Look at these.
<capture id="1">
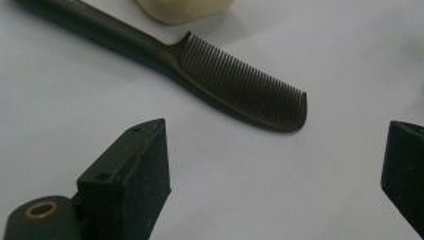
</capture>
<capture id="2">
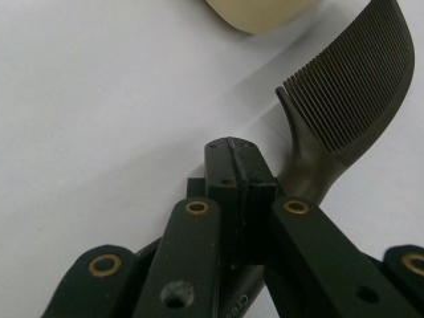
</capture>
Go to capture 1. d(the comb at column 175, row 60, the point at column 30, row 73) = 3.3 inches
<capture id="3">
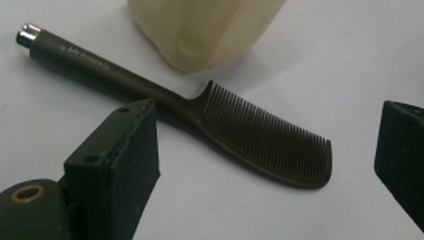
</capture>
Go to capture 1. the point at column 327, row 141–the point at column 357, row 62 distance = 4.4 inches
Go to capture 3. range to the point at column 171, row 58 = 9.0 inches
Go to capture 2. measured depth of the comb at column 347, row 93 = 4.4 inches
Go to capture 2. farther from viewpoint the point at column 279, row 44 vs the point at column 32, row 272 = The point at column 279, row 44
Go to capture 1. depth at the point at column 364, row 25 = 13.5 inches
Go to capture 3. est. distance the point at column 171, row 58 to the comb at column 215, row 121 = 2.1 inches
